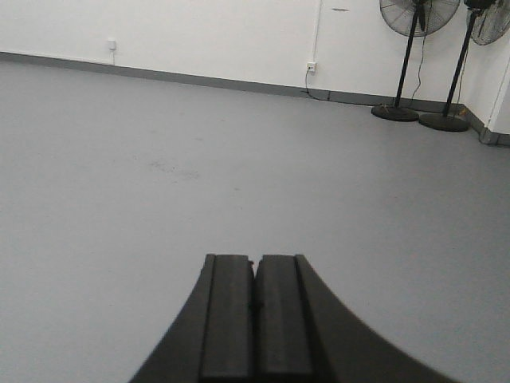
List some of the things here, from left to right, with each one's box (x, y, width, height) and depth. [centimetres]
- white wall socket: [108, 38, 9, 13], 397.3 cm
- white wall socket: [307, 61, 10, 12], 362.0 cm
- black pedestal fan: [419, 0, 91, 132], 296.1 cm

